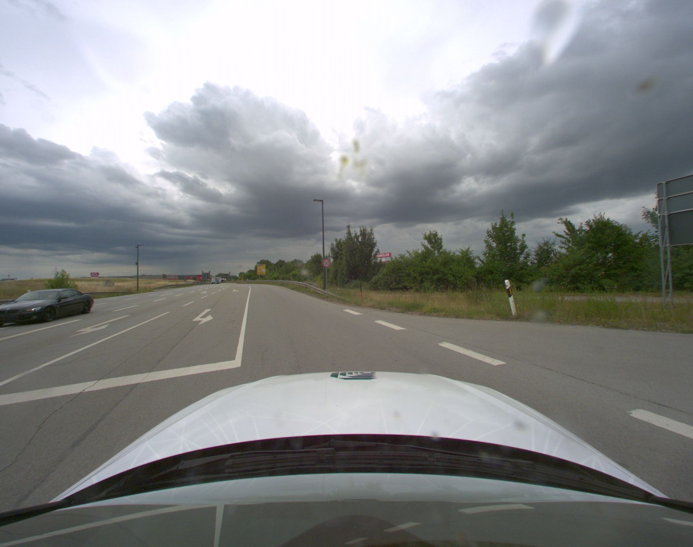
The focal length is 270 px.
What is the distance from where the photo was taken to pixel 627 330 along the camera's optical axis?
18.6ft

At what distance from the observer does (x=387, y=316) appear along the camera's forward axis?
9.08 metres

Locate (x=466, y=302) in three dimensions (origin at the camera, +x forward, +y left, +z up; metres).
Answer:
(10.02, -4.42, -1.05)

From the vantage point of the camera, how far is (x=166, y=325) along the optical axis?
373 inches

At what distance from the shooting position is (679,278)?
501 inches

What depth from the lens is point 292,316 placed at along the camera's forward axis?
10013 mm

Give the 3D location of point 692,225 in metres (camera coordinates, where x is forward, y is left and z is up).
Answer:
(7.87, -10.14, 1.40)

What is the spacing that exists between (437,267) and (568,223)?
8.69 meters

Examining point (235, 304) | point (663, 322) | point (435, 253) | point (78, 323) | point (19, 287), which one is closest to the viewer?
point (663, 322)

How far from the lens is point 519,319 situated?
24.4 feet

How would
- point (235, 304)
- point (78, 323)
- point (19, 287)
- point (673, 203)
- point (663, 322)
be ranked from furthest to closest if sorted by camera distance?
point (19, 287) → point (235, 304) → point (78, 323) → point (673, 203) → point (663, 322)

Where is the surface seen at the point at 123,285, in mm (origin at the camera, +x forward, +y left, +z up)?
(54300, 43593, -2334)

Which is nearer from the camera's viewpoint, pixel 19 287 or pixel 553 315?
pixel 553 315

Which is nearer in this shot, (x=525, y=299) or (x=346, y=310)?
(x=525, y=299)

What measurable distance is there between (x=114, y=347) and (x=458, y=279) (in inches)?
685

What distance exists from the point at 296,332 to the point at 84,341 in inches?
222

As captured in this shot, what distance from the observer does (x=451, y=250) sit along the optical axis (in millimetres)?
20769

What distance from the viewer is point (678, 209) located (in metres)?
8.16

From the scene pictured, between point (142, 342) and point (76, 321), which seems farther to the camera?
point (76, 321)

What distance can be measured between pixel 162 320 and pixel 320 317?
6187 mm

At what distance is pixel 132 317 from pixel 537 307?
612 inches

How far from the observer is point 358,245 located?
85.0ft

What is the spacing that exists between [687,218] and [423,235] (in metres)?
13.3
